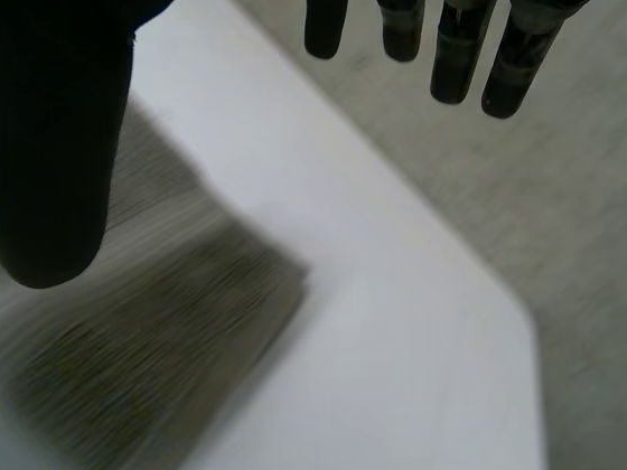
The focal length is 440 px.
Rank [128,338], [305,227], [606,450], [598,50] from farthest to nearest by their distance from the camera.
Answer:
[606,450] → [598,50] → [305,227] → [128,338]

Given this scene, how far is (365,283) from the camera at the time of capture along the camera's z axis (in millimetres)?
393

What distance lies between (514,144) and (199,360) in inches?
20.09

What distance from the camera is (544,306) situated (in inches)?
25.27

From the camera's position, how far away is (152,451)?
0.642ft

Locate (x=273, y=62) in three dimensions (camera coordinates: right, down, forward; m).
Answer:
(-0.056, -0.245, 0.620)

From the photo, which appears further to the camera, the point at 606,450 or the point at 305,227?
the point at 606,450

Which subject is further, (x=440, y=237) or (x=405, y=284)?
(x=440, y=237)

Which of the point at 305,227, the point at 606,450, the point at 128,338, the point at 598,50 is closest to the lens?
the point at 128,338

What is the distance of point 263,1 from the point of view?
641mm

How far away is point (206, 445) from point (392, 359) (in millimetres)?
179

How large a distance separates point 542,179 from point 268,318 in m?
0.46

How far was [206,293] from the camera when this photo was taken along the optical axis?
0.885ft

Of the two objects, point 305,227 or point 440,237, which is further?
point 440,237

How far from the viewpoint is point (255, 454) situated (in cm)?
22.5

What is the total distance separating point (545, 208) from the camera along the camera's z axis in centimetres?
59.4

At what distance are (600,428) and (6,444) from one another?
2.577ft

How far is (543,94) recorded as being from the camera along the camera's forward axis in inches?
21.57

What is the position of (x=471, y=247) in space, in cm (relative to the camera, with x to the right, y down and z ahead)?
(23.4, 1.9, 65.3)

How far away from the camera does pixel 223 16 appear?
60.9 cm

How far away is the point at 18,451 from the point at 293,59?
1.976 feet

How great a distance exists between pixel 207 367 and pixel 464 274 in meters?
0.42

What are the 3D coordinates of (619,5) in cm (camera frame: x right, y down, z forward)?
(34.4, -25.8, 48.8)
